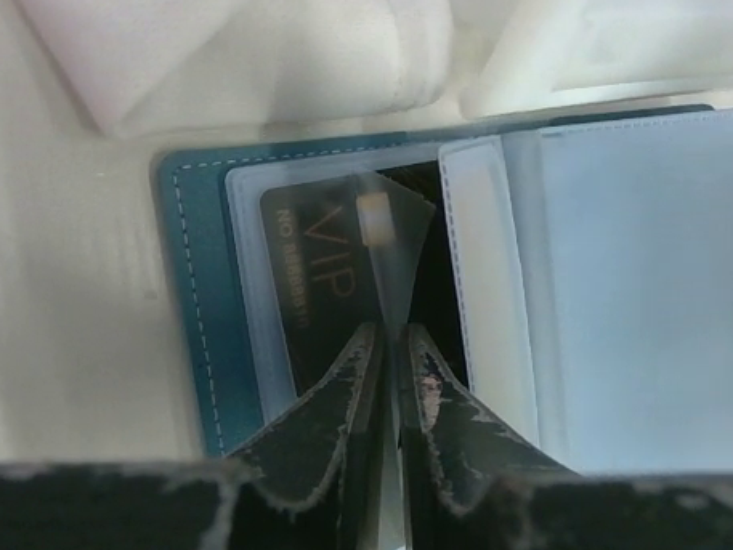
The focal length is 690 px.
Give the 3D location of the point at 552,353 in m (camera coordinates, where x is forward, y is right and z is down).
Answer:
(0.162, 0.044, 0.018)

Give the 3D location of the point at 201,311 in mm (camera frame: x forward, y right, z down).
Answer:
(137, -32, 7)

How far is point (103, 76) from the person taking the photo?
119 mm

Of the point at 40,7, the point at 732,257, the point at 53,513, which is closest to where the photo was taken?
the point at 53,513

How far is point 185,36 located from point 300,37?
2.6cm

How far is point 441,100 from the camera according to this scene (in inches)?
6.36

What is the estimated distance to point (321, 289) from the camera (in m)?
0.146

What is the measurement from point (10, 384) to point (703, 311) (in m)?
0.144

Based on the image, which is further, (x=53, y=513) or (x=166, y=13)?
(x=166, y=13)

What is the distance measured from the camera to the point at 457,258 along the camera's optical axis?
15.4 cm

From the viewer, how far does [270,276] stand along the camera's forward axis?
14.2cm

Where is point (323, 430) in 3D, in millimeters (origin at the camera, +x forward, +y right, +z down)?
(89, -5, 20)

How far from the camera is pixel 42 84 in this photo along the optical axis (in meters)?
0.123

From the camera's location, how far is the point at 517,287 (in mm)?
161

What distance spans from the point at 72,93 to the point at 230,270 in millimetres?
43

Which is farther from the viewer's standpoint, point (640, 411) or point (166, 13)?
point (640, 411)

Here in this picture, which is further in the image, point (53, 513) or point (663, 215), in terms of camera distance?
point (663, 215)

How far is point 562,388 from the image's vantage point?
16.3cm

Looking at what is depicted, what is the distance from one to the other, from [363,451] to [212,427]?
6.5cm

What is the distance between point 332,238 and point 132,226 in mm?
40

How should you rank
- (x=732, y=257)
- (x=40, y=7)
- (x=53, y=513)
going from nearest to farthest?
(x=53, y=513) < (x=40, y=7) < (x=732, y=257)

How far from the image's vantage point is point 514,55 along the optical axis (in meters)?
0.127

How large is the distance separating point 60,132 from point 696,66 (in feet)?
0.471
